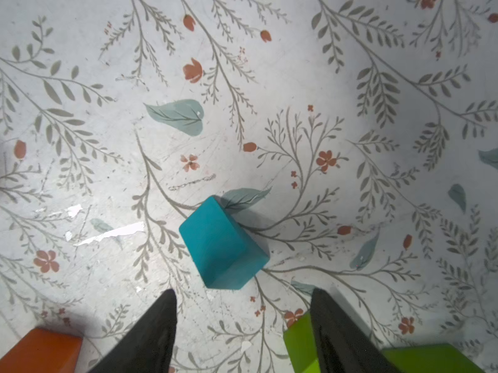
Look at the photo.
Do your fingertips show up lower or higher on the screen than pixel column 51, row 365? In the image, the fingertips appear higher than pixel column 51, row 365.
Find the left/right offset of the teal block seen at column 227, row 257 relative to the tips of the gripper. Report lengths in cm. 1.0 cm left, roughly.
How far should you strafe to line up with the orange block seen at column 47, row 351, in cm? Probably 11.4 cm left.
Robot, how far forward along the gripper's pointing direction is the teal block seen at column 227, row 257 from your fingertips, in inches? Around 0.8 in forward.
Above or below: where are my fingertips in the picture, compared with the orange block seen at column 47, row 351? The fingertips appear above the orange block seen at column 47, row 351 in the picture.
